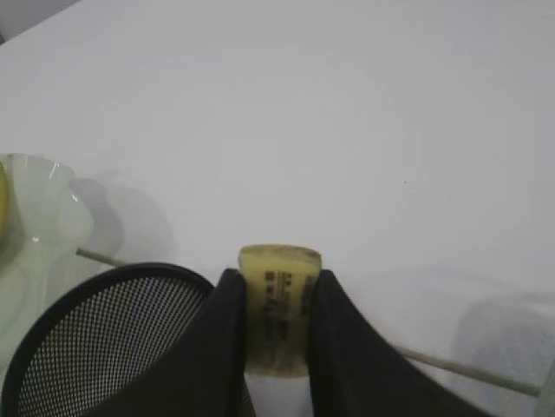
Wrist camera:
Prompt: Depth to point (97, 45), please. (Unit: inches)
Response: ~24.7 inches

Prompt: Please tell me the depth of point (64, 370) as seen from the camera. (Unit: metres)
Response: ~0.180 metres

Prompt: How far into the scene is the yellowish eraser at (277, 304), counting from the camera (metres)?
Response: ~0.106 metres

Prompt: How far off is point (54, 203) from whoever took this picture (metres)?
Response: ~0.324 metres

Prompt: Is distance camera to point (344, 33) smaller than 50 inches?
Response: Yep

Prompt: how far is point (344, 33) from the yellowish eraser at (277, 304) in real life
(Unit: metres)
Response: ~0.524 metres

